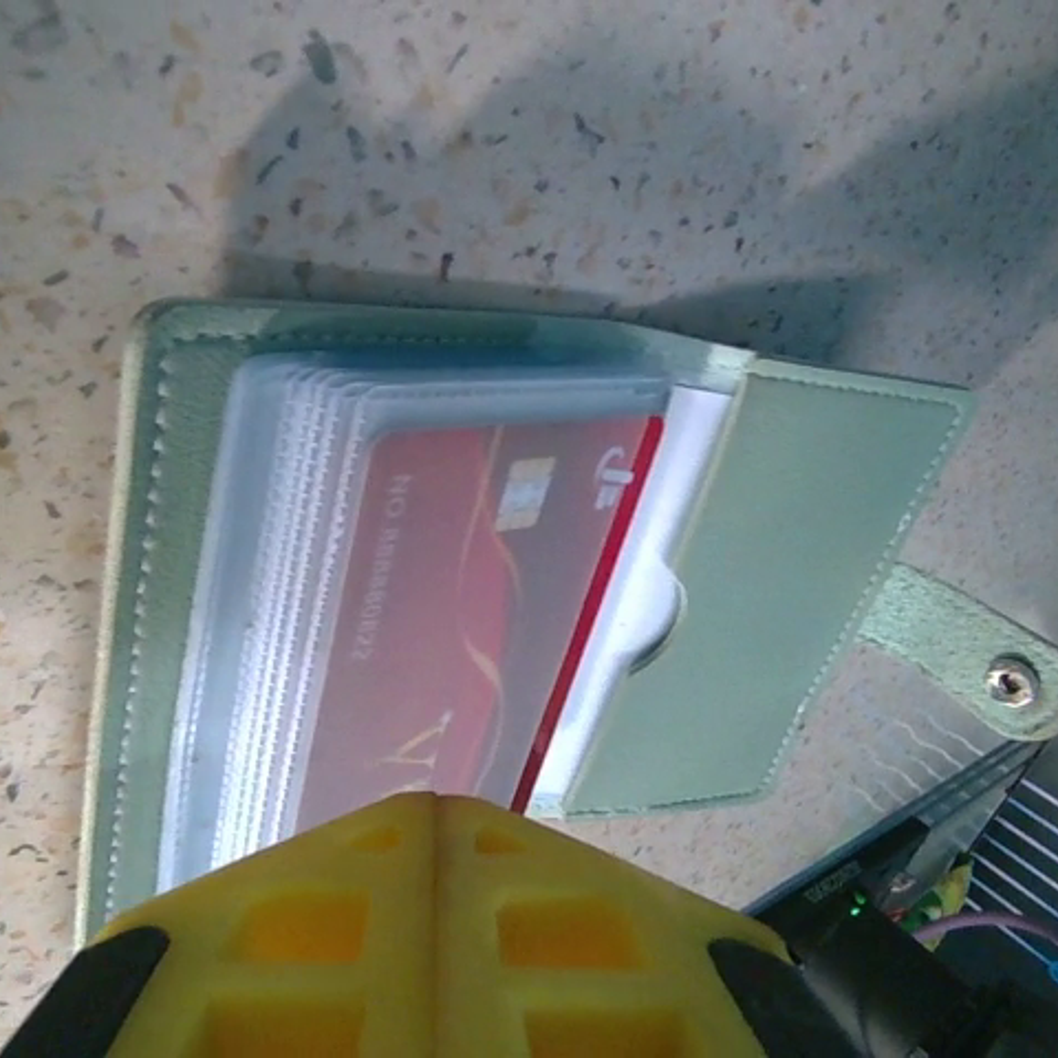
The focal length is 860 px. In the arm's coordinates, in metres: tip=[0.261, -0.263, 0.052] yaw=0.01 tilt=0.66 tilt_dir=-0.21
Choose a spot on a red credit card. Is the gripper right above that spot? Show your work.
Red credit card: at (470, 618)
Spot straight below the gripper: (308, 693)
Offset right in the image: about 0.025 m
Offset up in the image: about 0.001 m
Image right, in the arm's axes = (cos(yaw), sin(yaw)) = (cos(0.01), sin(0.01)) = (1.000, 0.010)
Image up, in the arm's axes = (-sin(yaw), cos(yaw)) = (-0.010, 1.000)
Move = offset right * image right + offset up * image up = 0.025 * (1.000, 0.010) + 0.001 * (-0.010, 1.000) = (0.025, 0.001) m
Target = tip + move = (0.261, -0.263) + (0.025, 0.001) = (0.286, -0.262) m
Distance to move = sqrt(0.025^2 + 0.001^2) = 0.025 m
Lined up (within 0.02 m)? 0.025 >= 0.02, so no
